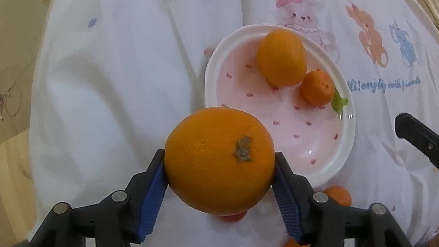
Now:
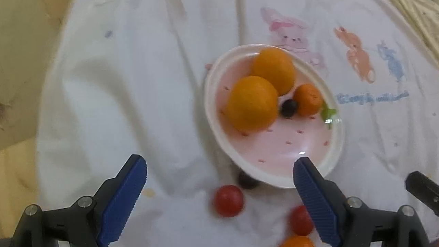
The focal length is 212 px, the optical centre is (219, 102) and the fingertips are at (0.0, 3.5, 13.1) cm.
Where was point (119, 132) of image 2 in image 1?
[107, 133]
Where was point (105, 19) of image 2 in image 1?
[90, 4]
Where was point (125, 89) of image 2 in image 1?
[112, 84]
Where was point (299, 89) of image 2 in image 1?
[310, 75]
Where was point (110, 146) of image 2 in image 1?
[100, 150]
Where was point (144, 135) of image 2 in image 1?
[135, 134]
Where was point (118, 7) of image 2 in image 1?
out of view
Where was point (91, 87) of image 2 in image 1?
[77, 84]
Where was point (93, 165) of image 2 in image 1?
[83, 172]
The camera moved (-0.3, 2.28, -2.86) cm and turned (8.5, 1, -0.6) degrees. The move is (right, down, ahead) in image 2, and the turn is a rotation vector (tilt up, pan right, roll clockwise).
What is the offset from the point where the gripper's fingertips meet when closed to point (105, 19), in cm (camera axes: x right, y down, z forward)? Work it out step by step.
Same point in image 1: (90, 4)
Lens distortion: too large to triangulate
Estimated depth ~ 22.8 cm
Right of the camera ~ -14.7 cm
Down from the camera ~ -10.7 cm
From the fingertips = (right, down, depth) - fingertips = (-14.7, -10.7, 22.8) - (0.0, 3.5, 13.1) = (-14.7, -14.2, 9.7) cm
Between the fingers? no
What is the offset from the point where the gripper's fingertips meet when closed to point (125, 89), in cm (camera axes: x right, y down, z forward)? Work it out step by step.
Same point in image 1: (112, 84)
Lens distortion: noticeable, but triangulation still works here
Without the rotation = (112, 84) rotated by (-8.5, -1, 0.6) degrees = (108, 114)
Parallax in y = 114 - 89 = 25 px
Pixels from centre = 114 - 102 = 12 px
Depth = (focal length * move down - pixels from centre * move ahead) / parallax = (212 * 2.28 - 12 * (-2.86)) / 25 = (483.36 - (-34.32)) / 25 = 517.68 / 25 = 20.7 cm
Right of the camera ~ -9.9 cm
Down from the camera ~ -1.4 cm
From the fingertips = (right, down, depth) - fingertips = (-9.9, -1.4, 20.7) - (0.0, 3.5, 13.1) = (-9.9, -4.9, 7.6) cm
Between the fingers? no
